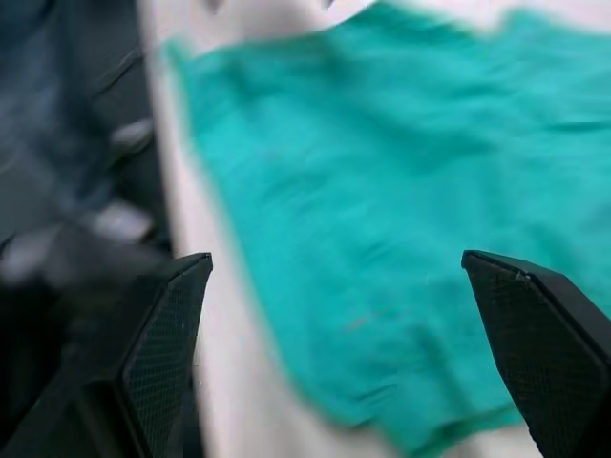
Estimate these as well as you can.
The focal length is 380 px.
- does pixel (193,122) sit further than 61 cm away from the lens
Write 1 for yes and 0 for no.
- 0
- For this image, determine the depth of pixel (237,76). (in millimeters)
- approximately 265 mm
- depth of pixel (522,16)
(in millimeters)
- approximately 325 mm
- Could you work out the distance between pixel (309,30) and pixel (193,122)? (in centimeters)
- approximately 12.2 cm
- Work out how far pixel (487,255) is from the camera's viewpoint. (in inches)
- approximately 3.8 in
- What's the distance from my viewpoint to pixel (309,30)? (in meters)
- approximately 0.289 m
